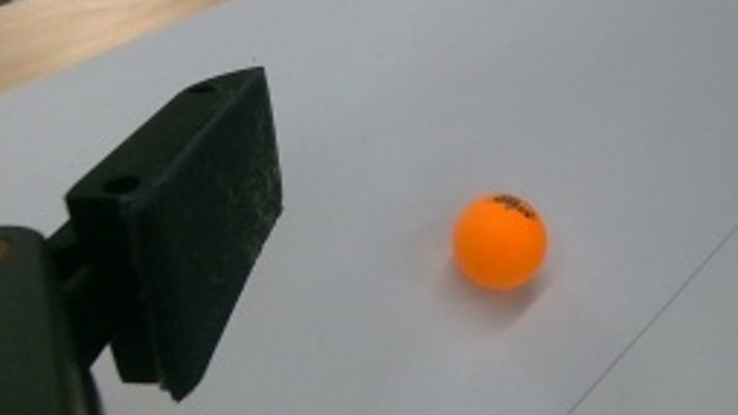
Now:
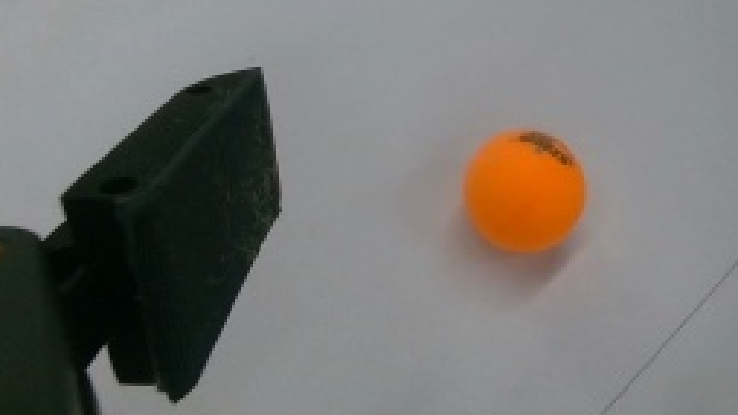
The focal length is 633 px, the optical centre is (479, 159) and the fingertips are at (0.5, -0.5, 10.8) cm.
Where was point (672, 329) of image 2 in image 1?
[624, 347]
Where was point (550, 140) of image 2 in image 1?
[517, 200]
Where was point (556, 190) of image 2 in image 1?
[523, 236]
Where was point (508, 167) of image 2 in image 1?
[485, 221]
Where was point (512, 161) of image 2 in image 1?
[488, 216]
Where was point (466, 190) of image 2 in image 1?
[454, 244]
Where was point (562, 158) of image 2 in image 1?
[526, 213]
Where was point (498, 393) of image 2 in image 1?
[480, 401]
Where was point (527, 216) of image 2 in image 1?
[501, 258]
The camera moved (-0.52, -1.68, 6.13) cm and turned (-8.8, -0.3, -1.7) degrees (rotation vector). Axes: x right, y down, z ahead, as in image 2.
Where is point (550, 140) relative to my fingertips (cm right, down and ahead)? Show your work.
Match in image 1: (517, 200)
Lens distortion: small
Corrected for the turn = (517, 200) rotated by (8.8, 0.3, 1.7) degrees = (521, 104)
Parallax in y = 104 - 140 = -36 px
Pixels from centre = 104 - 159 = -55 px
Depth = (focal length * move down - pixels from centre * move ahead) / parallax = (633 * (-1.68) - (-55) * 6.13) / (-36) = (-1063.44 - (-337.15)) / (-36) = -726.29 / (-36) = 20.2 cm
Right of the camera = (x - centre x) * depth / focal length = (550 - 479) * 20.2 / 633 = 2.3 cm
Down from the camera = (y - centre y) * depth / focal length = (140 - 159) * 20.2 / 633 = -0.6 cm
Offset = (right, down, depth) - fingertips = (2.3, -0.6, 20.2) - (0.5, -0.5, 10.8) = (1.8, -0.1, 9.4) cm
Between the fingers? no
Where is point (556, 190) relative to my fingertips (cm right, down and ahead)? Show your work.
Match in image 1: (523, 236)
Lens distortion: small
Corrected for the turn = (523, 236) rotated by (8.8, 0.3, 1.7) degrees = (525, 140)
Parallax in y = 140 - 190 = -50 px
Pixels from centre = 140 - 159 = -19 px
Depth = (focal length * move down - pixels from centre * move ahead) / parallax = (633 * (-1.68) - (-19) * 6.13) / (-50) = (-1063.44 - (-116.47)) / (-50) = -946.97 / (-50) = 18.9 cm
Right of the camera = (x - centre x) * depth / focal length = (556 - 479) * 18.9 / 633 = 2.3 cm
Down from the camera = (y - centre y) * depth / focal length = (190 - 159) * 18.9 / 633 = 0.9 cm
Offset = (right, down, depth) - fingertips = (2.3, 0.9, 18.9) - (0.5, -0.5, 10.8) = (1.8, 1.4, 8.1) cm
Between the fingers? no
